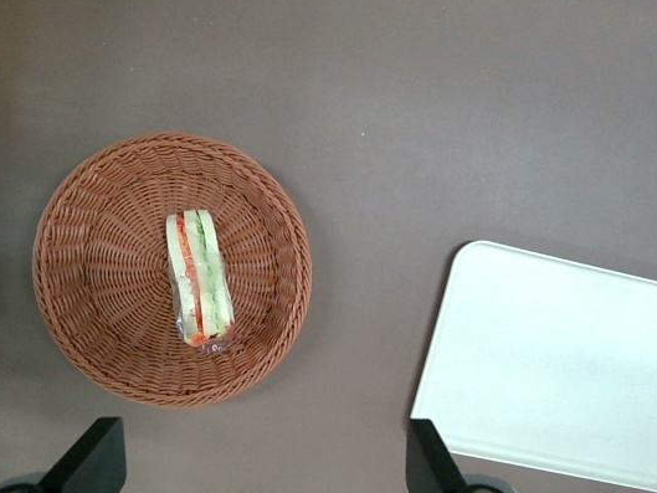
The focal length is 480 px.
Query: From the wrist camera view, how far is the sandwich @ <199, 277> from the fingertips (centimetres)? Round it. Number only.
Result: 32
